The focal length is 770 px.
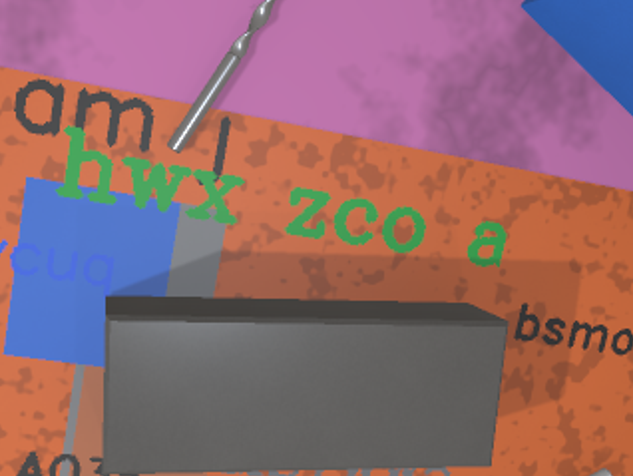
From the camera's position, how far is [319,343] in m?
0.164

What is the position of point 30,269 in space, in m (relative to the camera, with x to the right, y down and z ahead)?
(-0.064, 0.007, 0.169)

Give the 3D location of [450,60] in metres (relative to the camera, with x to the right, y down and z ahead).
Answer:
(0.031, -0.041, 0.188)

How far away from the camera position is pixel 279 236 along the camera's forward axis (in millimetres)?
183

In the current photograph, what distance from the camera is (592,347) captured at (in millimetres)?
208

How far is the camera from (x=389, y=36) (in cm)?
18.4

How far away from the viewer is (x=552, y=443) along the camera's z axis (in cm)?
20.9

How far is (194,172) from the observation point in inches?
6.92

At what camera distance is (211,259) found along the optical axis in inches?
7.05

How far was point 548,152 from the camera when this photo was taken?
19.8 centimetres

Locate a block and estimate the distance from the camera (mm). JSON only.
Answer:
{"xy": [297, 385], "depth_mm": 164}
